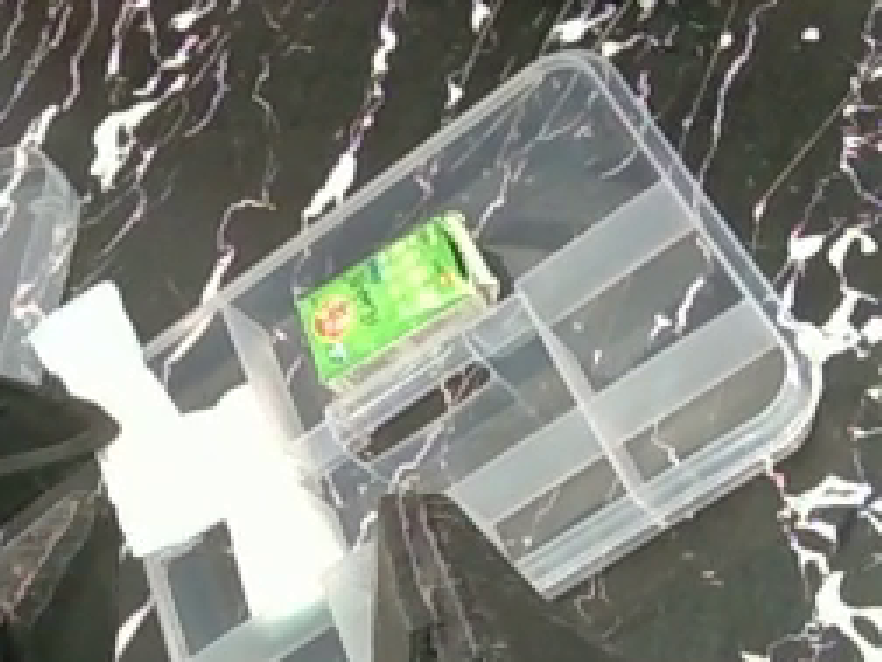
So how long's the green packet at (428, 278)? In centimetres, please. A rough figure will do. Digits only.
6
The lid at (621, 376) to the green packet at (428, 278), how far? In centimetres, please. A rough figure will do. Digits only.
7
